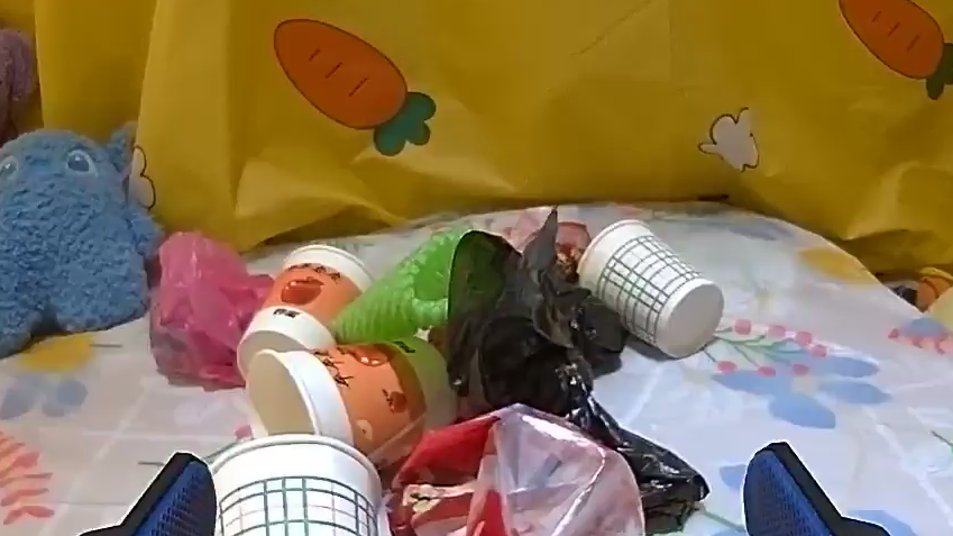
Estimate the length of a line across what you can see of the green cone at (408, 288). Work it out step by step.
Real size ≈ 3.0 cm
Edge pixels: (393, 267), (436, 327)
Apparent size = √((436 - 393)² + (327 - 267)²) = 74 px
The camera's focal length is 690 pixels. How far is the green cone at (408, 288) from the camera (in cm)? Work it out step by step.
Distance = focal length · real size / apparent size = 690 · 3.0 / 74 = 28.0 cm
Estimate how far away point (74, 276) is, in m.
0.446
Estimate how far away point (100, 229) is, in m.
0.470
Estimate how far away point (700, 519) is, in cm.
26.6
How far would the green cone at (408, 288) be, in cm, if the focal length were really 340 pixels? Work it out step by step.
Distance = focal length · real size / apparent size = 340 · 3.0 / 74 = 13.8 cm
